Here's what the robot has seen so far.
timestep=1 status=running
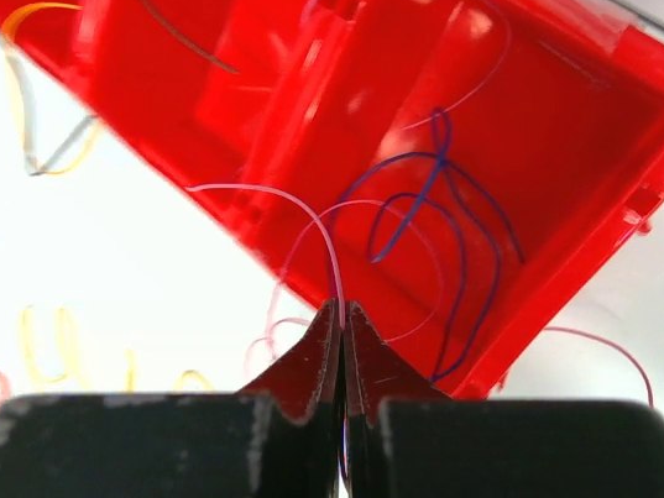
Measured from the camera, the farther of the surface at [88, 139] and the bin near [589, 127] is the surface at [88, 139].
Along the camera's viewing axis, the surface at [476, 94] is 223 mm out.
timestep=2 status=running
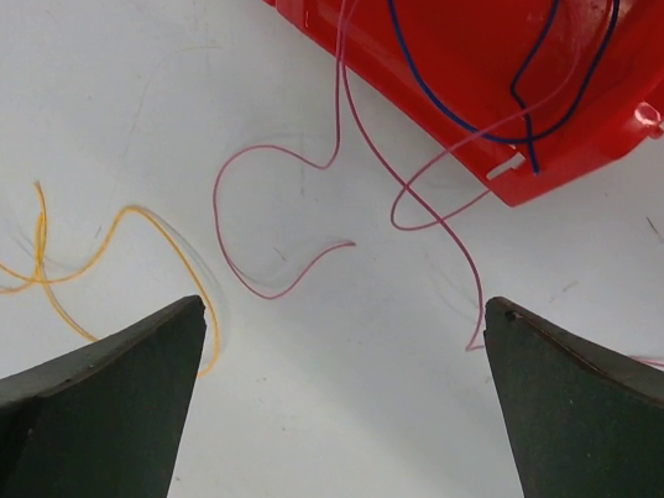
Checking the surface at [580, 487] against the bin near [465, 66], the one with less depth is the surface at [580, 487].
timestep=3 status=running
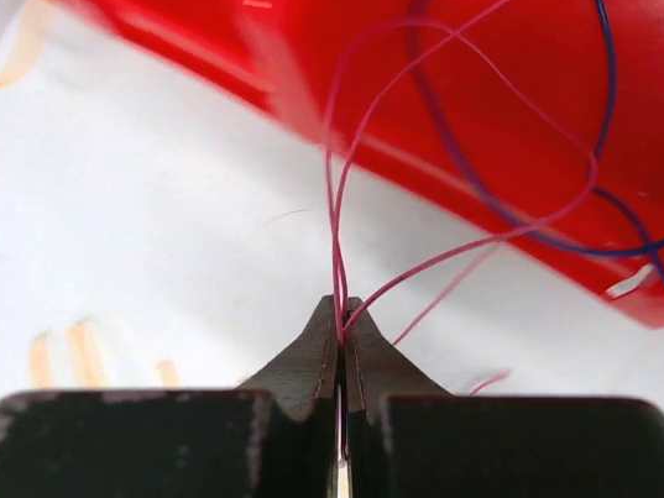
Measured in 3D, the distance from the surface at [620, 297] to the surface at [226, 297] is 197 mm.
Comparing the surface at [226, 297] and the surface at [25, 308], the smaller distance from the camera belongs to the surface at [226, 297].
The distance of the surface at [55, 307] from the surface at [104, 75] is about 195 mm.
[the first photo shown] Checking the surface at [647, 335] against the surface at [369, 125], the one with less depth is the surface at [647, 335].
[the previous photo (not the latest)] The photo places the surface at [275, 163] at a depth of 248 mm.
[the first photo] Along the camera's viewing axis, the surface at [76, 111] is 391 mm out.
